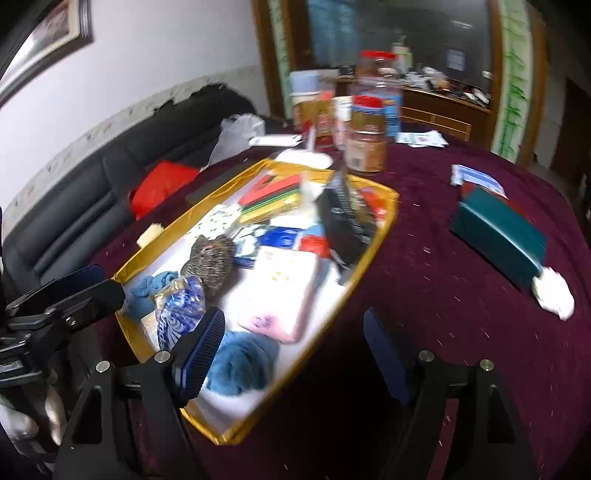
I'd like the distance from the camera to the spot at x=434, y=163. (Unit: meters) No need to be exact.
The spot at x=434, y=163 lies at roughly 0.40 meters from the camera.
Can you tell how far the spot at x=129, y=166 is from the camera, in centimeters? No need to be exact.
In this image, the depth of the spot at x=129, y=166 is roughly 85 centimeters.
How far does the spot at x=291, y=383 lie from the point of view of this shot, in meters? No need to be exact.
The spot at x=291, y=383 sits 0.17 meters from the camera.
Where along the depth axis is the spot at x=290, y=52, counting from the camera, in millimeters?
The distance from the camera to the spot at x=290, y=52 is 1066 millimeters.
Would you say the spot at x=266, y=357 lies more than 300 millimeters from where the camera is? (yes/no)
no
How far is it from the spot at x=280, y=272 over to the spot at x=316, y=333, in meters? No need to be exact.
Taking depth into account, the spot at x=280, y=272 and the spot at x=316, y=333 are 0.06 meters apart.
